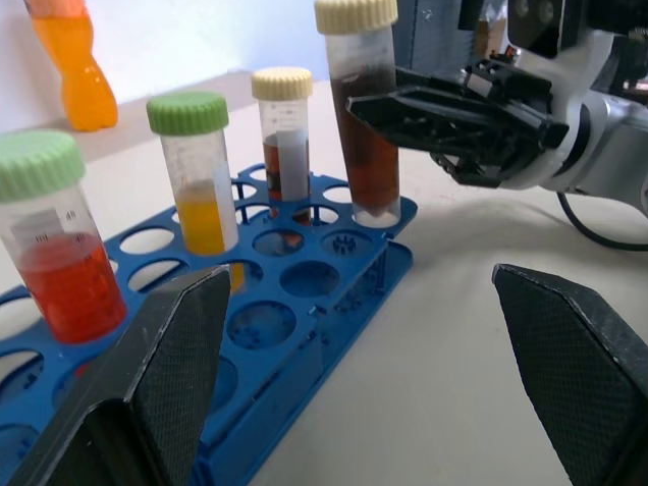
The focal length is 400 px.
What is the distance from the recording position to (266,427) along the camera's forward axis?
0.523ft

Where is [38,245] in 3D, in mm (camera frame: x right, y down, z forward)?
(-100, 1, 140)

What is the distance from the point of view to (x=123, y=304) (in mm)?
178

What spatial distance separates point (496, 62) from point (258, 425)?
0.21m

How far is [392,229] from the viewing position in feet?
0.75

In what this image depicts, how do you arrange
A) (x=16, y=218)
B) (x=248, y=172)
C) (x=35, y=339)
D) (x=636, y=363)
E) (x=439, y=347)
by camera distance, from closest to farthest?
(x=636, y=363) → (x=16, y=218) → (x=35, y=339) → (x=439, y=347) → (x=248, y=172)

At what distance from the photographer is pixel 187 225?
0.21 meters

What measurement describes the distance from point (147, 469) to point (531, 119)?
7.82 inches

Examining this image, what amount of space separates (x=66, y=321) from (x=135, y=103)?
60.0 centimetres

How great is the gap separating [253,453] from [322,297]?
0.07 meters

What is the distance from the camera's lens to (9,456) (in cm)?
13.7

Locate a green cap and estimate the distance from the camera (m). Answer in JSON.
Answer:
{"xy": [189, 115], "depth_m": 0.173}

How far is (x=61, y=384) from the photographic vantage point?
149mm

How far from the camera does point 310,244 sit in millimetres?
217

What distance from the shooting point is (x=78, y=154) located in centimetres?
13.9

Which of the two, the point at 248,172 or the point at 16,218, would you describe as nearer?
the point at 16,218

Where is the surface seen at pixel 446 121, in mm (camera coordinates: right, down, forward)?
(58, -57, 189)

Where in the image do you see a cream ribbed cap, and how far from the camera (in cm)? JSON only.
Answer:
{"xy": [356, 15], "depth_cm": 17.9}

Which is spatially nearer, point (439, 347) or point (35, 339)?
point (35, 339)
